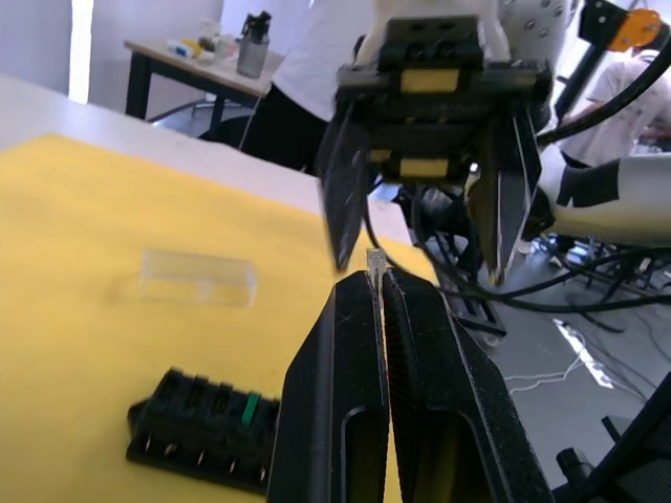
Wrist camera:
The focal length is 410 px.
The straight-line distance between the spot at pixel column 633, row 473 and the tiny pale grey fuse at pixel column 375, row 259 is 542 millimetres.
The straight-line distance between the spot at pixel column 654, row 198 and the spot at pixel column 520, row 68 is 246 millimetres.
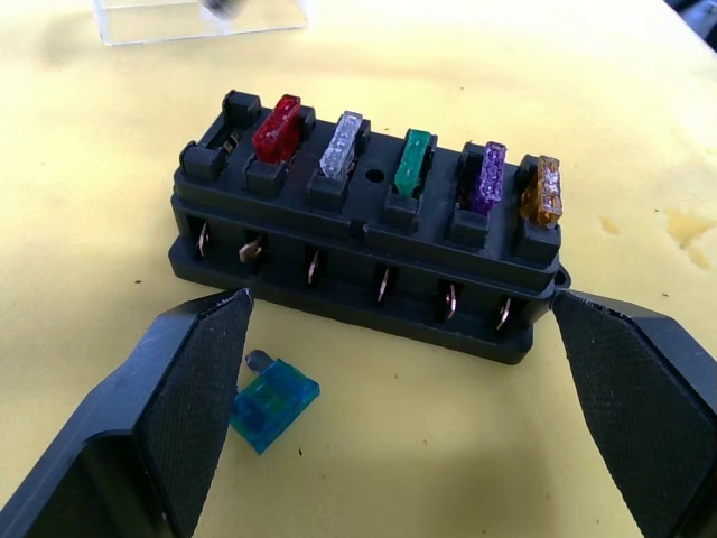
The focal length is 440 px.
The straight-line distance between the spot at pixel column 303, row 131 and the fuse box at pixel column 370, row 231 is 36 millimetres.
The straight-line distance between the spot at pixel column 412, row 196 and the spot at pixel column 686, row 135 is 160 millimetres.
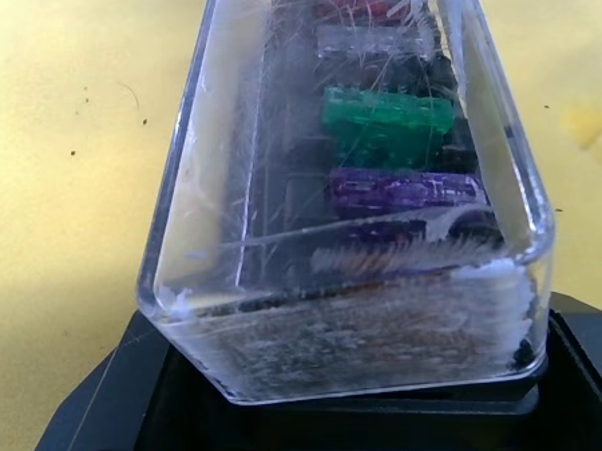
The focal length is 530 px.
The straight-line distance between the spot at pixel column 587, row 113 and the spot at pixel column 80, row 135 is 133 millimetres.
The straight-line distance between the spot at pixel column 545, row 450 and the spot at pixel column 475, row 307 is 33 millimetres.
